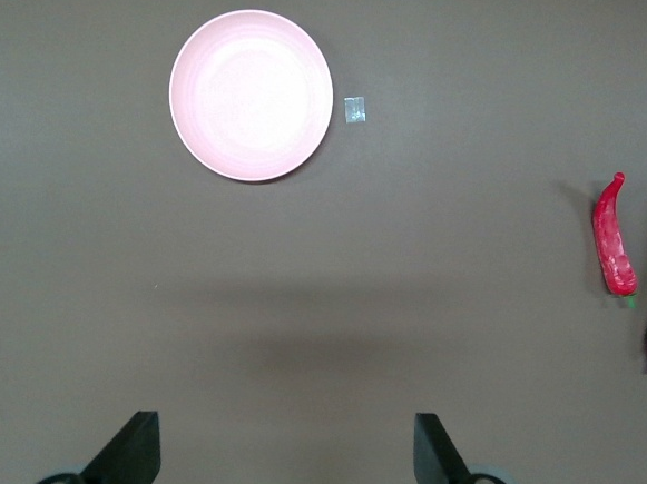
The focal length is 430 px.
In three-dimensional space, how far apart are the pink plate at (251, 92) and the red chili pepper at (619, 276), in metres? The pink plate at (251, 92) and the red chili pepper at (619, 276) are 0.514 metres apart.
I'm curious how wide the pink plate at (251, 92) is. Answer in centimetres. Width-wise, the pink plate at (251, 92) comes in at 19.7 centimetres.
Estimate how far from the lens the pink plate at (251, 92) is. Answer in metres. The pink plate at (251, 92) has a depth from the camera of 0.532 metres.
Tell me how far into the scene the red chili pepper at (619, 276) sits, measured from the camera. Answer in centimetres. The red chili pepper at (619, 276) sits 53.6 centimetres from the camera.
